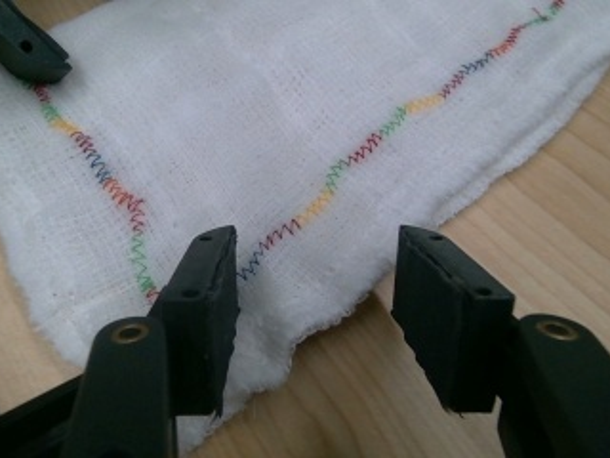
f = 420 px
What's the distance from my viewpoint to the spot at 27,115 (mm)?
~125 mm.
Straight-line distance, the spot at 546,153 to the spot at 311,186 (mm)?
~86 mm.
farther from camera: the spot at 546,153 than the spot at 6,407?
Yes.
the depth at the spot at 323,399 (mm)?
~104 mm.
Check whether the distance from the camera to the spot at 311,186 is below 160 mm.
Yes.
